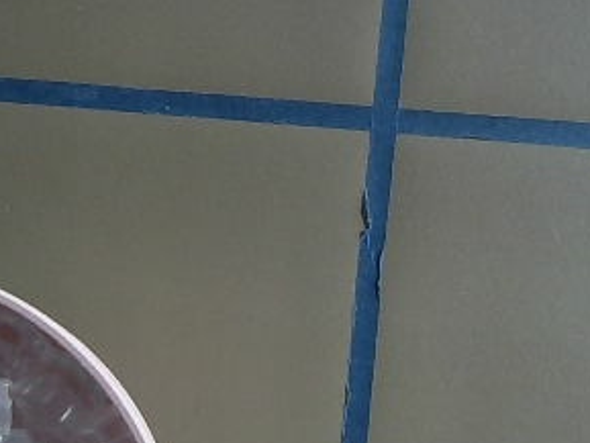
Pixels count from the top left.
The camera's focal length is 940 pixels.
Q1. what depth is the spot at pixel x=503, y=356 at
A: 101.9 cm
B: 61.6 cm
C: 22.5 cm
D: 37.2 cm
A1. D: 37.2 cm

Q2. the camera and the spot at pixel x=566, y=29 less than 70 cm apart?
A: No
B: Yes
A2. B: Yes

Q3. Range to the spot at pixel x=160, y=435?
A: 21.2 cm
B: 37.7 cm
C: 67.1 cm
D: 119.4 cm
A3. B: 37.7 cm

